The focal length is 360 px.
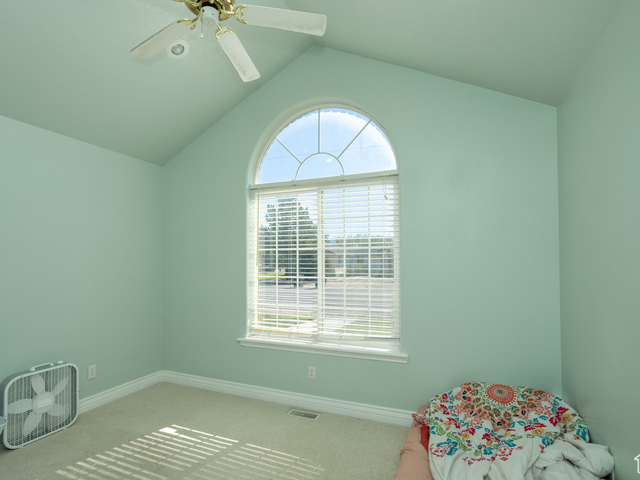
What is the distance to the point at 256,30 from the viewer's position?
2.60m

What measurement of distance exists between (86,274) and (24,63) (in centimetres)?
157

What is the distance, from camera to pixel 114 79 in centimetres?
245

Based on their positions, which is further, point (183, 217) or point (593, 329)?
point (183, 217)

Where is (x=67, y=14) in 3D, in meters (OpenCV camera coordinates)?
(-1.40, -1.25, 1.93)

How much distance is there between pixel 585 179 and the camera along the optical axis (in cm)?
197

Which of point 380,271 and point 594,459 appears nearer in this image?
point 594,459

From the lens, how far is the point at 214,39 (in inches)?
98.2

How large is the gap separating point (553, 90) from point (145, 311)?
12.2ft

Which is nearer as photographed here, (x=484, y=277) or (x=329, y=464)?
(x=329, y=464)

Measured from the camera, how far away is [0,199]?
7.60ft

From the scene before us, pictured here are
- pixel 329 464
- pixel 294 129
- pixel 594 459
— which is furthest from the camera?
pixel 294 129

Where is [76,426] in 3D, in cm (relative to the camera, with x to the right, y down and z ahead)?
(-180, 138, 258)

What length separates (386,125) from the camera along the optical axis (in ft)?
9.35

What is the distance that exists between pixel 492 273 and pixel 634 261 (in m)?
1.08

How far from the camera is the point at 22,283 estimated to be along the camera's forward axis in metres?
2.44

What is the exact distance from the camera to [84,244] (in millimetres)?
2875

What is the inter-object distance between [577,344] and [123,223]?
3.53 meters

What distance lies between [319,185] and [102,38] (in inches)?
71.4

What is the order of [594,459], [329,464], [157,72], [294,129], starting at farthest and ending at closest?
[294,129], [157,72], [329,464], [594,459]

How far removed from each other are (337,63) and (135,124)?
5.76 feet

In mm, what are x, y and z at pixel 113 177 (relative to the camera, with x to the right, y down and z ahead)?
(-1846, -558, 3129)

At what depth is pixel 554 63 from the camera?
2.02 metres
